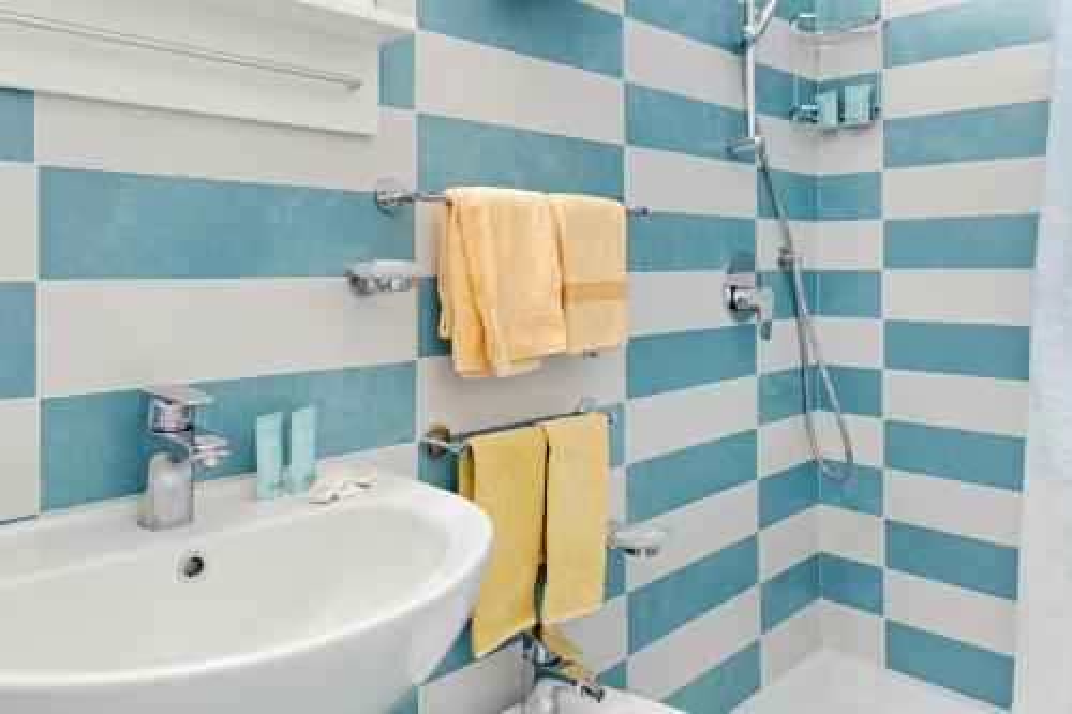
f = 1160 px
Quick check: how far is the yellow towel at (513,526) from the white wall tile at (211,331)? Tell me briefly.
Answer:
Around 0.59 m, point to point.
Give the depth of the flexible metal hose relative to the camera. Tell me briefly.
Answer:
The flexible metal hose sits about 2.72 m away.
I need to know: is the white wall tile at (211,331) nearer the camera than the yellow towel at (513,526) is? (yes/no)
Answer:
Yes
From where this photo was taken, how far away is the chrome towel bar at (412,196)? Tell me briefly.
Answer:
Its depth is about 1.78 m.
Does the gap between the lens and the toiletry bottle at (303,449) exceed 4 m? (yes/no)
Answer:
No
